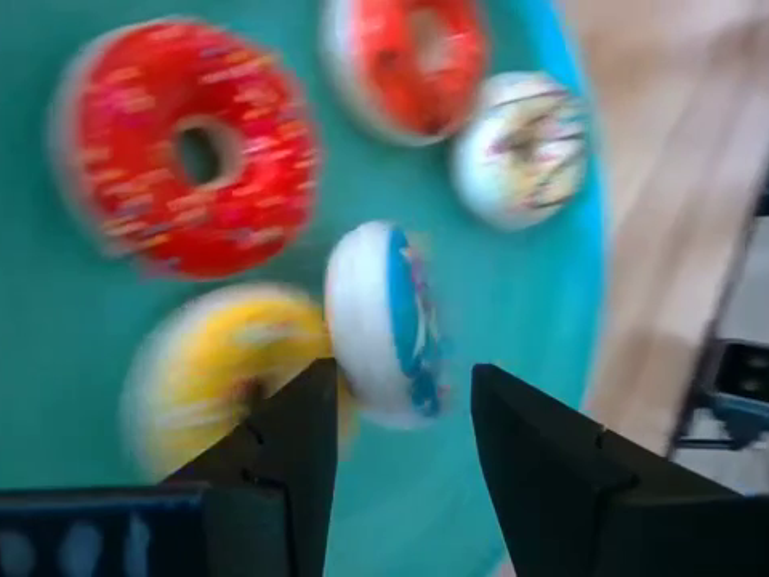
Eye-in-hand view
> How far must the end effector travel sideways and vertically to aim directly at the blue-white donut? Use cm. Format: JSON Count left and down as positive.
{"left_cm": 1, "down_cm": -2}
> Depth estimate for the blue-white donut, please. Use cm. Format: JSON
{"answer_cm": 9}
